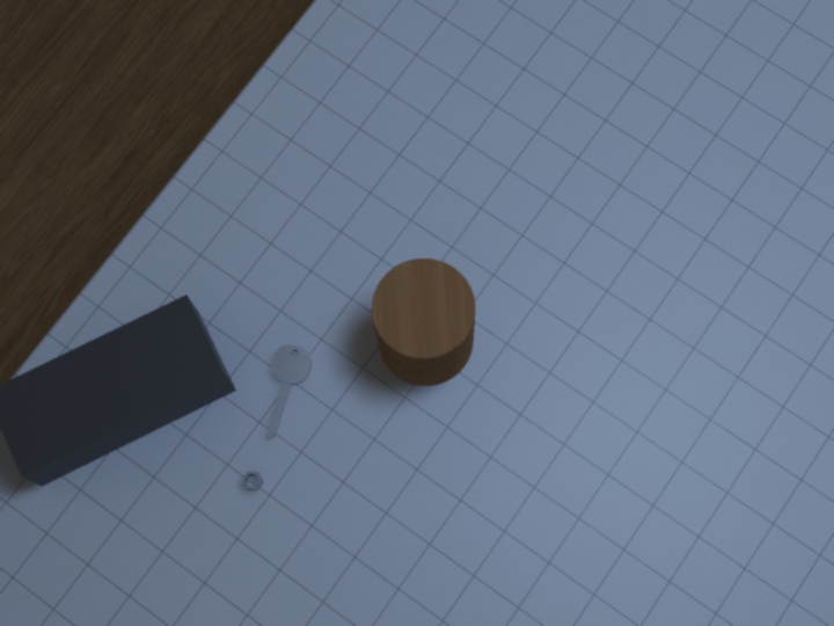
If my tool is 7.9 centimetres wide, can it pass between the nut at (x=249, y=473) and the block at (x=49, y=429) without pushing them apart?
no

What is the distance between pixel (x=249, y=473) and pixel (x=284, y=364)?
~6.2 centimetres

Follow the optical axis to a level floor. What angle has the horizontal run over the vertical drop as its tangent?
~15 degrees

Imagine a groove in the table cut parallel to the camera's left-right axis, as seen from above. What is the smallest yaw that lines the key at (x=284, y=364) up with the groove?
~74 degrees

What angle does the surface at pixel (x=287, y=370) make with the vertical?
~90 degrees

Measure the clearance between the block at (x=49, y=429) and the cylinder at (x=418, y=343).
~8.1 centimetres

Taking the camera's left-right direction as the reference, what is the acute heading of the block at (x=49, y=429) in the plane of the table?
~27 degrees

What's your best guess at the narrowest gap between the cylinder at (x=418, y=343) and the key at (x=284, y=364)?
~3.8 centimetres

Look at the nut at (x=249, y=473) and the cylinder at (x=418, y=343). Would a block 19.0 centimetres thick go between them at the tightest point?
no

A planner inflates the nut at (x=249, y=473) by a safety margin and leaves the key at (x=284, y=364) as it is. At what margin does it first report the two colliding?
~1.8 centimetres

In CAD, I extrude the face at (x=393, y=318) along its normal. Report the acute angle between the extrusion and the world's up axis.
~0 degrees

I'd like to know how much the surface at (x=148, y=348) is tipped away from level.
~0 degrees

